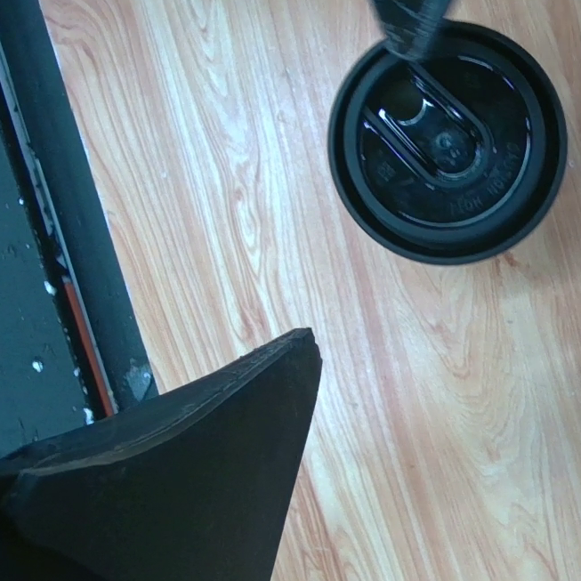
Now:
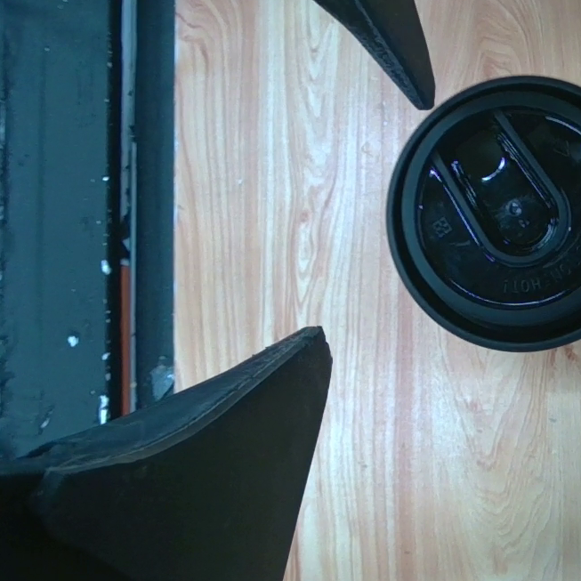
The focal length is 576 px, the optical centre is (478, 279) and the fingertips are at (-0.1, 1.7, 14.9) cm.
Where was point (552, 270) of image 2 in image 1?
[487, 186]
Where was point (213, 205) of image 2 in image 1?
[143, 203]
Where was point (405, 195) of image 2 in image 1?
[346, 149]
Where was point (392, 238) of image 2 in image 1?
[342, 191]
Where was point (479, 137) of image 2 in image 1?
[398, 85]
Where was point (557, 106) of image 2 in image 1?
[460, 45]
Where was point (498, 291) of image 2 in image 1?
[446, 214]
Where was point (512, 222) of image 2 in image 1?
[444, 154]
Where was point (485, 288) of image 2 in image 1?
[434, 214]
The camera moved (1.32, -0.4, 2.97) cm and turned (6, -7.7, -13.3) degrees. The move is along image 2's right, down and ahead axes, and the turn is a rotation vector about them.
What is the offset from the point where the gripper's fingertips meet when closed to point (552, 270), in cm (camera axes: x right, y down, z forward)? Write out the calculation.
Same point in image 1: (487, 186)
Lens distortion: small
Without the rotation = (487, 186) rotated by (-6, 7.7, 13.3) degrees = (578, 259)
Parallax in x = 578 - 552 = 26 px
Pixels from centre = 578 - 478 = 100 px
Depth = (focal length * move right - pixels from centre * move ahead) / parallax = (576 * 1.32 - 100 * 2.97) / 26 = (760.32 - 297) / 26 = 463.32 / 26 = 17.8 cm
Right of the camera = (x - centre x) * depth / focal length = (552 - 478) * 17.8 / 576 = 2.3 cm
Down from the camera = (y - centre y) * depth / focal length = (270 - 279) * 17.8 / 576 = -0.3 cm
From the fingertips = (right, down, depth) - fingertips = (2.3, -0.3, 17.8) - (-0.1, 1.7, 14.9) = (2.4, -2.0, 2.9) cm
If I closed now, would that point be between the fingertips? no
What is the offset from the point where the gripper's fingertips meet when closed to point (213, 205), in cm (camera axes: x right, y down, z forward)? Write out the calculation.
Same point in image 1: (143, 203)
Lens distortion: small
Without the rotation = (143, 203) rotated by (-6, 7.7, 13.3) degrees = (260, 205)
Parallax in x = 260 - 213 = 47 px
Pixels from centre = 260 - 478 = -218 px
Depth = (focal length * move right - pixels from centre * move ahead) / parallax = (576 * 1.32 - (-218) * 2.97) / 47 = (760.32 - (-647.46)) / 47 = 1407.78 / 47 = 30.0 cm
Right of the camera = (x - centre x) * depth / focal length = (213 - 478) * 30.0 / 576 = -13.8 cm
Down from the camera = (y - centre y) * depth / focal length = (205 - 279) * 30.0 / 576 = -3.9 cm
From the fingertips = (right, down, depth) - fingertips = (-13.8, -3.9, 30.0) - (-0.1, 1.7, 14.9) = (-13.7, -5.6, 15.1) cm
If I closed now, would that point be between the fingertips? no
